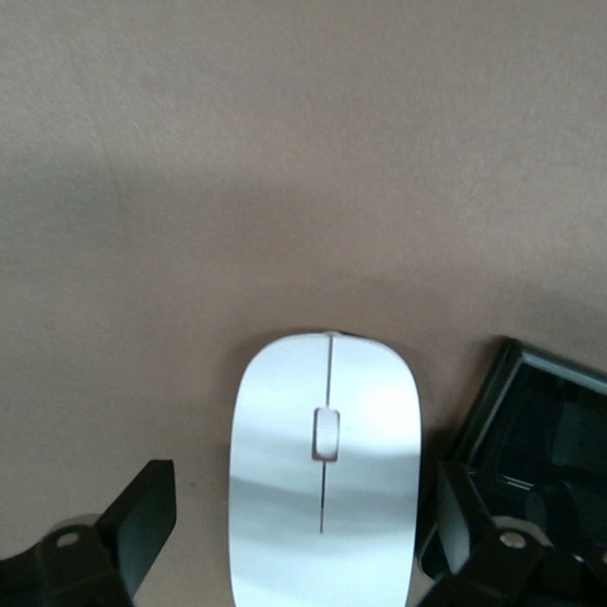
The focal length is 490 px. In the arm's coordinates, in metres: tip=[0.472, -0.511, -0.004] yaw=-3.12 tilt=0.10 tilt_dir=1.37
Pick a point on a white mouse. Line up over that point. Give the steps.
White mouse: at (325, 430)
Going straight down, the gripper lands at: (305, 494)
Error right in the picture: about 0.008 m
Error up in the picture: about 0.032 m
Picture right, in the arm's axes = (cos(yaw), sin(yaw)) = (cos(-3.12), sin(-3.12)) = (-1.000, -0.022)
Picture up, in the arm's axes = (-sin(yaw), cos(yaw)) = (0.022, -1.000)
Move = error right * picture right + error up * picture up = 0.008 * (-1.000, -0.022) + 0.032 * (0.022, -1.000) = (-0.007, -0.032) m
Goal = tip + move = (0.472, -0.511) + (-0.007, -0.032) = (0.465, -0.543) m
Length of the move = sqrt((-0.007)^2 + (-0.032)^2) = 0.033 m
Lined up before the move (within 0.02 m)? 0.033 >= 0.02, so no
